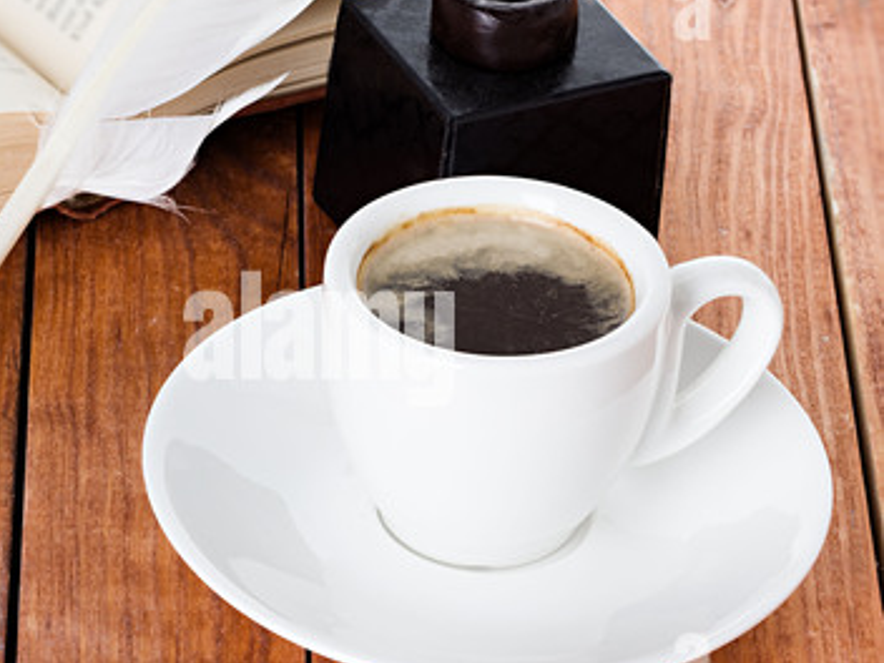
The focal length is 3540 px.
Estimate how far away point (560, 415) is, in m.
0.684
